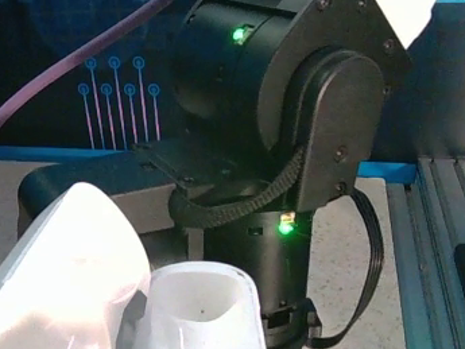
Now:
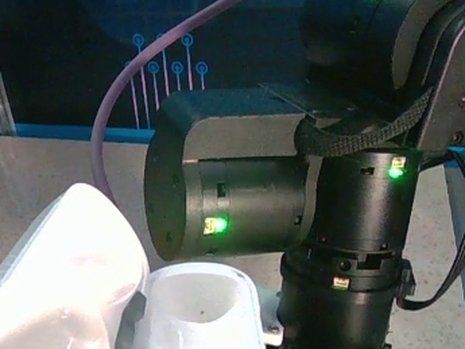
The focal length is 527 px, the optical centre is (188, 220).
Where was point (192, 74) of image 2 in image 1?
[144, 96]
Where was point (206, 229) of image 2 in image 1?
hidden
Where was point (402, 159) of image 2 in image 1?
moved
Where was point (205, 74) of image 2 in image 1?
[157, 96]
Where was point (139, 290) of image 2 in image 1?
moved
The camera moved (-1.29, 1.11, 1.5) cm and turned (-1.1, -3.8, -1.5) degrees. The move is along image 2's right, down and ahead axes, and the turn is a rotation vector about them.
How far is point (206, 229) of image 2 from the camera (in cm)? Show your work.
In image 1: hidden, so can't triangulate
Depth ≈ 20.2 cm
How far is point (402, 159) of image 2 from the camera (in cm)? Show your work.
In image 1: it moved, so can't triangulate
Depth ≈ 22.4 cm
